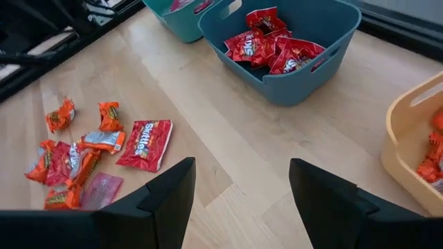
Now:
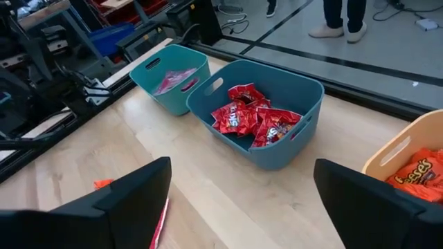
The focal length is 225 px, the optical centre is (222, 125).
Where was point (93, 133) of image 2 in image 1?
[97, 56]
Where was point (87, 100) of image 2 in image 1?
[90, 19]
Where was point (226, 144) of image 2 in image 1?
[238, 75]
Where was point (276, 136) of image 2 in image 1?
[294, 68]
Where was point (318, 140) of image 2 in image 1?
[340, 79]
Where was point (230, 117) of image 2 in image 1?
[245, 44]
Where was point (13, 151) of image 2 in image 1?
[18, 67]
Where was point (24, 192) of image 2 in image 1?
[31, 109]
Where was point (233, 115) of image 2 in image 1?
[249, 42]
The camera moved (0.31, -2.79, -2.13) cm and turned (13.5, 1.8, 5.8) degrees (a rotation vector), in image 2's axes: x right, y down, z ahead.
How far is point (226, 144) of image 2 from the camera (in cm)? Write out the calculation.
In image 1: (238, 75)
Lens distortion: small
Corrected for the turn = (238, 75) rotated by (-13.5, -1.8, -5.8) degrees = (228, 128)
Parallax in y = 128 - 144 = -16 px
Pixels from centre = 128 - 125 = 3 px
Depth = (focal length * move down - pixels from centre * move ahead) / parallax = (225 * (-2.79) - 3 * (-2.13)) / (-16) = (-627.75 - (-6.39)) / (-16) = -621.36 / (-16) = 38.8 cm
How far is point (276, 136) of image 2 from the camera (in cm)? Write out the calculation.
In image 1: (294, 68)
Lens distortion: small
Corrected for the turn = (294, 68) rotated by (-13.5, -1.8, -5.8) degrees = (281, 116)
Parallax in y = 116 - 136 = -20 px
Pixels from centre = 116 - 125 = -9 px
Depth = (focal length * move down - pixels from centre * move ahead) / parallax = (225 * (-2.79) - (-9) * (-2.13)) / (-20) = (-627.75 - 19.17) / (-20) = -646.92 / (-20) = 32.3 cm
